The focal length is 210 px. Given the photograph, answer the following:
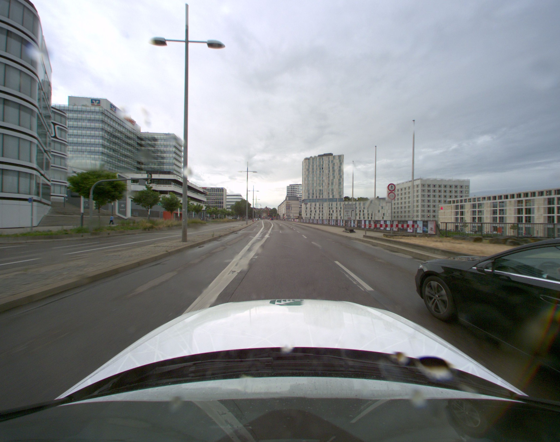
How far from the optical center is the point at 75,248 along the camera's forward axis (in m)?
11.7

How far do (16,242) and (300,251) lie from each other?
19494mm

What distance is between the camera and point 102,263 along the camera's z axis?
6423 mm

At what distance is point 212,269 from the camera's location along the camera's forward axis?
6.41m

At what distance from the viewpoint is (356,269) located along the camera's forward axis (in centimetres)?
609

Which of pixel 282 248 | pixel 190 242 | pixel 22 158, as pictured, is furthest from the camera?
pixel 22 158

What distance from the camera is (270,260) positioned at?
7.60 m

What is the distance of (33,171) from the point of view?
922 inches

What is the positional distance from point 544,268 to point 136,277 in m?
7.56

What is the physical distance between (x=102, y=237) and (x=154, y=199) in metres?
12.0

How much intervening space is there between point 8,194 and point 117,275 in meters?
28.5

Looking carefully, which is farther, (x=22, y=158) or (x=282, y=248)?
(x=22, y=158)

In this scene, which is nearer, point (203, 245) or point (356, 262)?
point (356, 262)

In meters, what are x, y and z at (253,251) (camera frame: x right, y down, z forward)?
(-1.39, 1.45, 9.64)

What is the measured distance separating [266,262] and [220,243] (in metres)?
6.66

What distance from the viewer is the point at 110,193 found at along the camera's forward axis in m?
21.3

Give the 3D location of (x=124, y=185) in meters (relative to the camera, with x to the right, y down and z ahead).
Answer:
(-17.69, -3.73, 23.26)

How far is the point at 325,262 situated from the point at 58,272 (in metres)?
7.47

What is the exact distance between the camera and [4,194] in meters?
21.2

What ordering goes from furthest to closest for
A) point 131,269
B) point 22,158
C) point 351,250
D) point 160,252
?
1. point 22,158
2. point 351,250
3. point 160,252
4. point 131,269

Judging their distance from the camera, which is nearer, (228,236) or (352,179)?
(228,236)

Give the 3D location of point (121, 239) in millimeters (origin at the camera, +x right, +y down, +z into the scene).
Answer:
(-12690, 1556, 16320)

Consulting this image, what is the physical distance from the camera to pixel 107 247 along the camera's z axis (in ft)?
38.6
